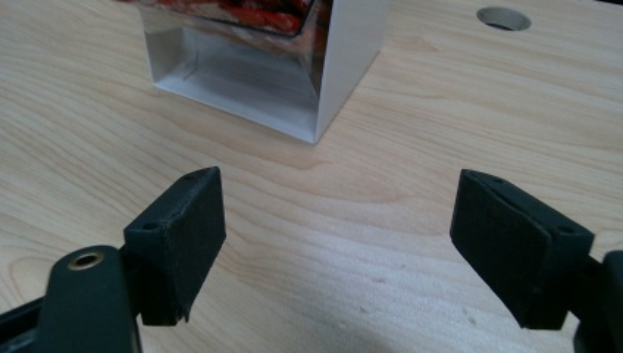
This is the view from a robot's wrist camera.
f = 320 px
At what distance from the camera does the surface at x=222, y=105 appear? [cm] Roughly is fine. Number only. 22
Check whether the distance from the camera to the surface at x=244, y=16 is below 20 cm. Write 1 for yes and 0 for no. 1
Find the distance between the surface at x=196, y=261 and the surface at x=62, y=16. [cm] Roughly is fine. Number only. 36
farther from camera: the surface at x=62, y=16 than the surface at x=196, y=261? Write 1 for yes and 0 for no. 1
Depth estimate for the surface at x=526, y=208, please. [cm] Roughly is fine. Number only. 7
